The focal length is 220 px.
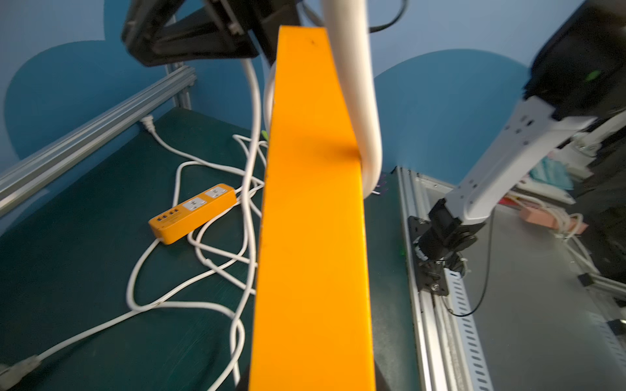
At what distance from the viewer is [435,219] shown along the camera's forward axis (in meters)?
0.438

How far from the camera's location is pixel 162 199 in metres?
0.438

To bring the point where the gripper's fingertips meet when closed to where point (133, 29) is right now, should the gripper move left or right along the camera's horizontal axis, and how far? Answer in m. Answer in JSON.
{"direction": "left", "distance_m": 0.102}

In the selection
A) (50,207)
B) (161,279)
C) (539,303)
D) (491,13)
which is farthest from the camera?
(539,303)

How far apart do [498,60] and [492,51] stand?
0.025 m

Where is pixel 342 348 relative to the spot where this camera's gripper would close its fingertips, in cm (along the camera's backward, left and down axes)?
(4.0, -0.8, -1.8)

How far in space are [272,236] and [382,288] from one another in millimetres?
429

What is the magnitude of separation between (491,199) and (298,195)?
40.7 centimetres

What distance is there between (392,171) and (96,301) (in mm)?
741

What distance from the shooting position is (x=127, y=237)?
1.247 ft

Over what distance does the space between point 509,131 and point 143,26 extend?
415 mm

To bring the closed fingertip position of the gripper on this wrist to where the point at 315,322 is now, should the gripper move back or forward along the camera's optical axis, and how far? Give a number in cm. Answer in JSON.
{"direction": "back", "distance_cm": 3.9}

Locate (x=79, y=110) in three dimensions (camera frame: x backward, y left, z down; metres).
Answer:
(-0.412, 0.431, -0.177)

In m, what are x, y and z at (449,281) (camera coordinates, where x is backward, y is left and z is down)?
(-0.480, -0.309, 0.146)

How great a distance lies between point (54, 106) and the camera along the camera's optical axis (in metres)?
0.375

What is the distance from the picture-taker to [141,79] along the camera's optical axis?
0.511 m

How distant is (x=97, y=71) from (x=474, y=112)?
0.851 metres

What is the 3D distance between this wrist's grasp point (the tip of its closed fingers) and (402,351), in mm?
368

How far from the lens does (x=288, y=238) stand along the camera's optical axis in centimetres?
6.4

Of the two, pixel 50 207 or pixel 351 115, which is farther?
pixel 50 207

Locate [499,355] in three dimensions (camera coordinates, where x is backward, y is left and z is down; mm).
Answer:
(-408, -357, 253)

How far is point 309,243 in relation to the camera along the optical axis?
0.207 ft

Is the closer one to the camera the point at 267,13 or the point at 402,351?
the point at 267,13

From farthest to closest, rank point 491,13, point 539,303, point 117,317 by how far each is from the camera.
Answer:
1. point 539,303
2. point 491,13
3. point 117,317

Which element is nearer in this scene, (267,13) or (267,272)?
(267,272)

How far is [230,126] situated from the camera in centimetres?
62.6

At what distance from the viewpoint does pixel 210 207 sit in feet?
1.339
